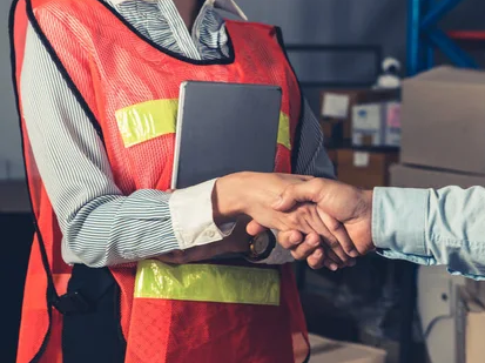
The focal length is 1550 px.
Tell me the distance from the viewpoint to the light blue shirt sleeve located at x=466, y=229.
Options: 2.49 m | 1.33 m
2.49 m
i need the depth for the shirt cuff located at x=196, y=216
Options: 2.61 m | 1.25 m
2.61 m
